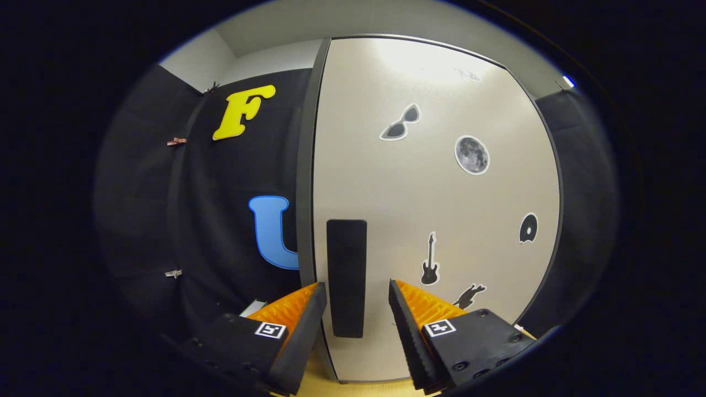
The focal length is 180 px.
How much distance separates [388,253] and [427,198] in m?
0.07

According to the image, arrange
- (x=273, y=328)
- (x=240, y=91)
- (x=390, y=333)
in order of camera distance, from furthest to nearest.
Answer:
(x=240, y=91) > (x=390, y=333) > (x=273, y=328)

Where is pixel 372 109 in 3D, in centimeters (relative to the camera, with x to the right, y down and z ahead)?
(1.6, -11.7, 16.6)

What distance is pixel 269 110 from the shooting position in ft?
2.22

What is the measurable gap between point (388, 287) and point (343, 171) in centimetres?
13.7

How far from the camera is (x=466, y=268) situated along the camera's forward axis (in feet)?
0.52

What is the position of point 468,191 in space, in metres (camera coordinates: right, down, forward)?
(0.113, -0.016, 0.158)

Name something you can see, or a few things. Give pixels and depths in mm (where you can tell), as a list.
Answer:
- door (441,198): 161 mm
- small dark disc (528,228)
- dark upright handle (346,277): 160 mm
- black cloth wall (209,220): 678 mm
- guitar (430,259): 160 mm
- moon (472,155): 158 mm

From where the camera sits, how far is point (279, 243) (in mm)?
683

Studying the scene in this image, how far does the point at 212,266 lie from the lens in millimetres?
673

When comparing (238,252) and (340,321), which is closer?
(340,321)

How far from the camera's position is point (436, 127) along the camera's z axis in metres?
0.16

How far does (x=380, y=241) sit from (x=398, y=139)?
0.375 ft

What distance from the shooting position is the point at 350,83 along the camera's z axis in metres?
0.17

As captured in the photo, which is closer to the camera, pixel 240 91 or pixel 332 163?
pixel 332 163

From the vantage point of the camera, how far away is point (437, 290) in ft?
0.52

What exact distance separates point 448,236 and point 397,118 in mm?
147

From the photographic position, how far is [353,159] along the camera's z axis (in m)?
0.17
